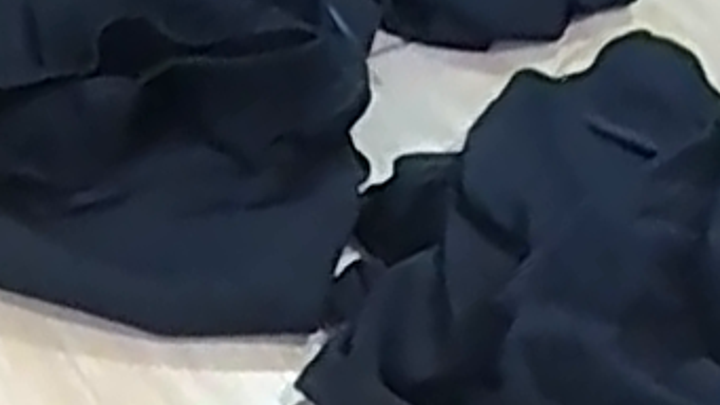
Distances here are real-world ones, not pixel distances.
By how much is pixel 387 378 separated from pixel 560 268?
0.293 ft

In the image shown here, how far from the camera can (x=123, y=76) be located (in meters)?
0.746

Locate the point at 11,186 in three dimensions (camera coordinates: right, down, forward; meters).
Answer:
(-0.173, -0.008, 0.664)

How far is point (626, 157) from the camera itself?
67.6 cm

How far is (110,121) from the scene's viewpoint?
28.11 inches

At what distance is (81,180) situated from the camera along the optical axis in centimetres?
68.1

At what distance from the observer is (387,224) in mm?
700

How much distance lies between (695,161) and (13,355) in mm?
335

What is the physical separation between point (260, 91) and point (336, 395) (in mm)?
171

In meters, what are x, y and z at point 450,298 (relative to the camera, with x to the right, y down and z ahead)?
(0.040, 0.043, 0.620)

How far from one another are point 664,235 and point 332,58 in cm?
18.3

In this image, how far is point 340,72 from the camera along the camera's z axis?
69.5 cm

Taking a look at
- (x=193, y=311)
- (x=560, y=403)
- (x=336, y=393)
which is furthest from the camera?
(x=193, y=311)

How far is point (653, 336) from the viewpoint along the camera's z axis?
59.9 cm

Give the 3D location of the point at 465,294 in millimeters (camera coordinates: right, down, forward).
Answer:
(46, 41, 616)

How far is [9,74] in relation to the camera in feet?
2.342

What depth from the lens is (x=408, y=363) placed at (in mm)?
605

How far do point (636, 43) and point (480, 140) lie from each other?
11.1 cm

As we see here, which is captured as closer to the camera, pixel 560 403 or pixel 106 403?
pixel 560 403

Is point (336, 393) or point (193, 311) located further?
point (193, 311)

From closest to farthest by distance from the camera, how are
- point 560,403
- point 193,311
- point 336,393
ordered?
point 560,403 < point 336,393 < point 193,311

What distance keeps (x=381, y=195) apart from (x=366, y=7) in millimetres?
181

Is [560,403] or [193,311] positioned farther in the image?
[193,311]
